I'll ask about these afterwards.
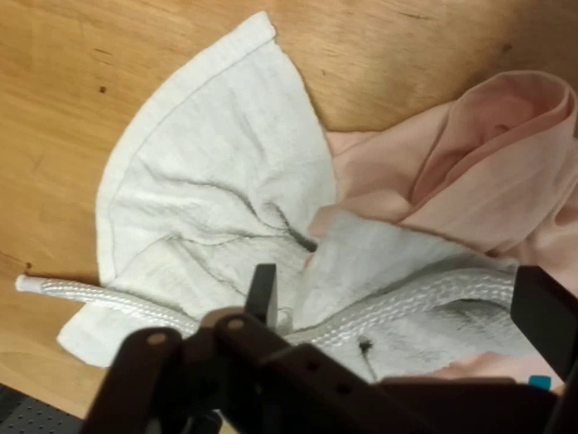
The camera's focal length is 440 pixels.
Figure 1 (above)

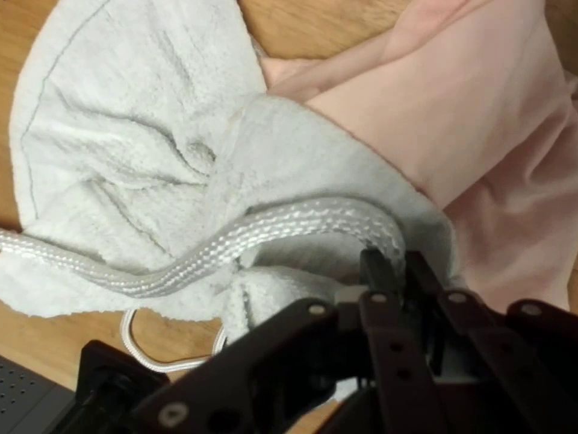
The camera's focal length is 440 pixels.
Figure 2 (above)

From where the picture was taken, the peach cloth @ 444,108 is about 157 millimeters away.
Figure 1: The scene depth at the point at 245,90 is 279 millimeters.
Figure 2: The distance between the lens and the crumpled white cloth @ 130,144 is 266 millimeters.
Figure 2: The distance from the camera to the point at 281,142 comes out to 168 millimeters.
